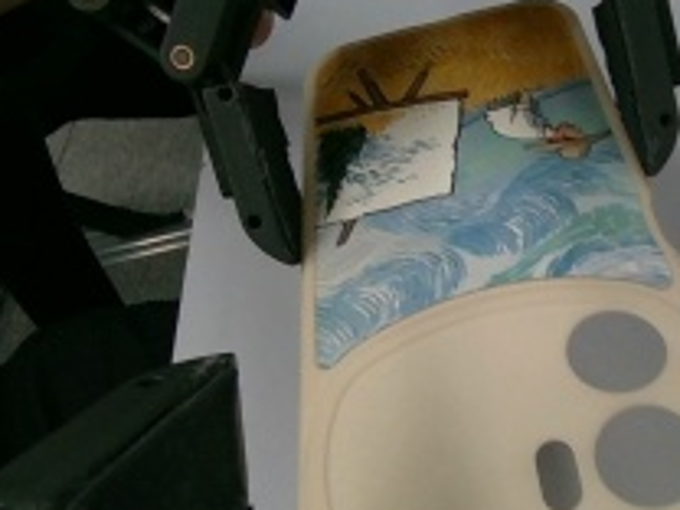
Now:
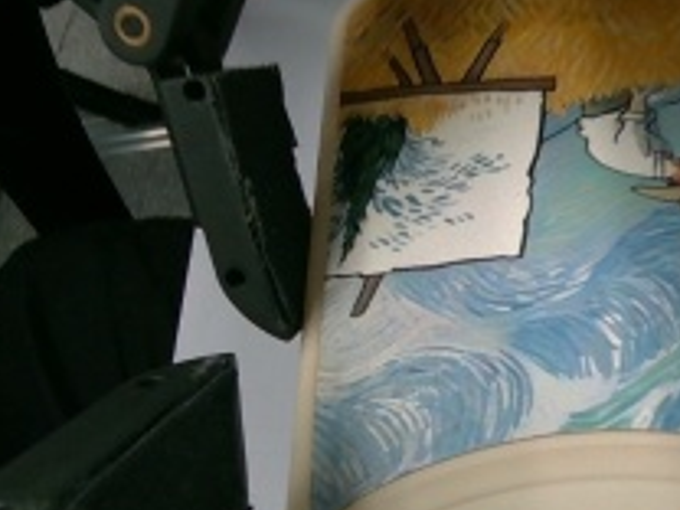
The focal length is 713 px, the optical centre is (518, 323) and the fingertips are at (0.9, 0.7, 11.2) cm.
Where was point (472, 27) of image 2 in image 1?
[407, 68]
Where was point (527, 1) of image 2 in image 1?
[445, 48]
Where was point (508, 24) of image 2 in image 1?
[432, 63]
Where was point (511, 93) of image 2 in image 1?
[438, 102]
